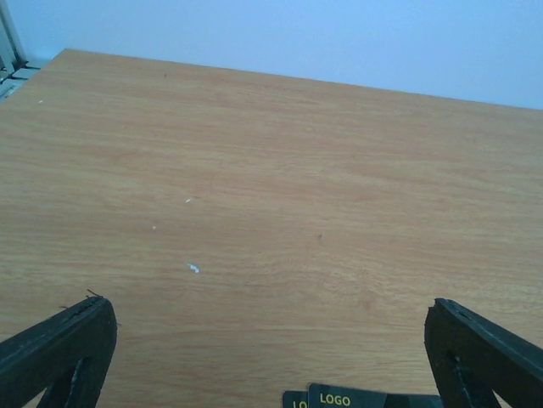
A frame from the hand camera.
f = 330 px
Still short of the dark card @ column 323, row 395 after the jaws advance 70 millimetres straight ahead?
no
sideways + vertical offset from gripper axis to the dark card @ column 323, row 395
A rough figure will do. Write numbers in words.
twenty-six millimetres right, eighty-six millimetres down
